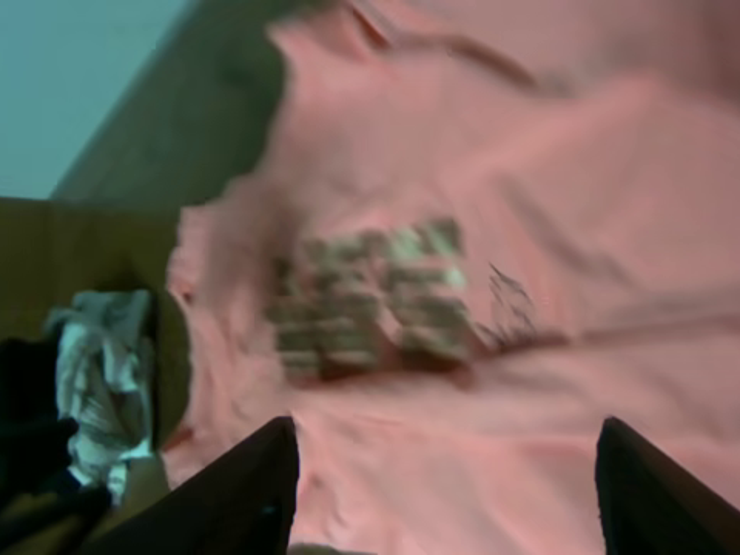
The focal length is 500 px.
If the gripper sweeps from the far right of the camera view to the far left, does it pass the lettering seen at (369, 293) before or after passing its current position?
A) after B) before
A
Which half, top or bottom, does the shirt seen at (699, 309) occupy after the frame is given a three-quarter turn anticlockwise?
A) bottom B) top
A
